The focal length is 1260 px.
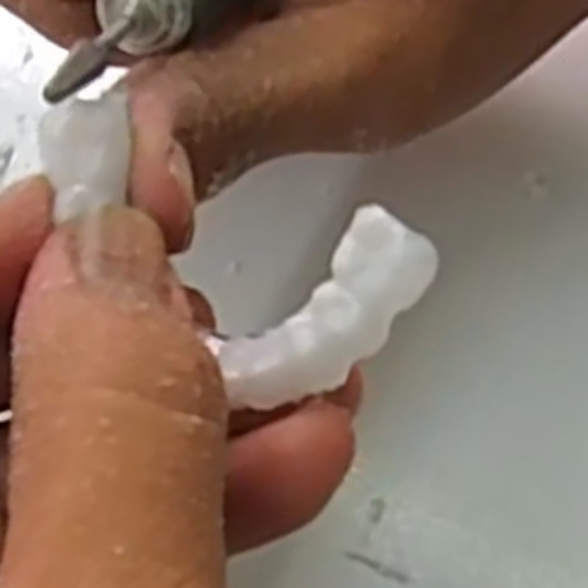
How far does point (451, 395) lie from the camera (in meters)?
0.243

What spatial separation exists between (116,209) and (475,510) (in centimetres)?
10.0

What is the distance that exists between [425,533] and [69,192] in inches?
3.81

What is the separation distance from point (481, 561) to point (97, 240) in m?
0.102

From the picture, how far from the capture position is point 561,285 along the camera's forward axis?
0.260 meters

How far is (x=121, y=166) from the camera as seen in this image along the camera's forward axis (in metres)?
0.168

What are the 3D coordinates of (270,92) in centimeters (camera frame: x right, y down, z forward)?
(-0.4, -3.1, 19.5)

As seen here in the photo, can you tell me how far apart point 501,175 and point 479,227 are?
0.016m

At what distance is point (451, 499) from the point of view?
9.12 inches

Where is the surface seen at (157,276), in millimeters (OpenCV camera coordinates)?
(-18, -2, 162)

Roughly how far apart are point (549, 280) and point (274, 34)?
0.286 ft

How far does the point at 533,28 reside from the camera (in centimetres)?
21.9

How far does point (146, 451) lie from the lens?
0.444 feet

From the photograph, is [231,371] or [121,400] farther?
[231,371]

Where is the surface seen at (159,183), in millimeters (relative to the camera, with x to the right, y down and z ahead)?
(-18, -15, 169)

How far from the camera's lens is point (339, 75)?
0.200 meters

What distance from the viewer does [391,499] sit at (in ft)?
0.752

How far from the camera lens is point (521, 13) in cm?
21.5
